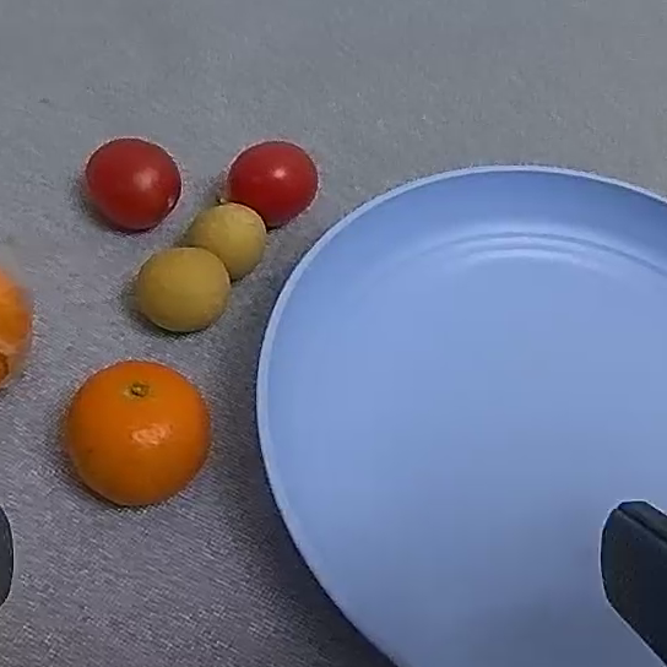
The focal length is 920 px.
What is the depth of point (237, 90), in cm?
36.8
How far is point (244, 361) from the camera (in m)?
0.28
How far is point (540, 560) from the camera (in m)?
0.25
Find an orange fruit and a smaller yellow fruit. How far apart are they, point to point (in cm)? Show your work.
Orange fruit: at (136, 418), depth ≈ 23.5 cm
Smaller yellow fruit: at (184, 285), depth ≈ 27.8 cm
Difference in the image plane ≈ 3.6 cm
Depth difference = 27.8 - 23.5 = 4.3 cm
Distance = √(difference in the image plane² + depth difference²) = √(3.6² + 4.3²) = 5.6 cm
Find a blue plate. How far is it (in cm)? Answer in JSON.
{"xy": [497, 357], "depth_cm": 29.1}
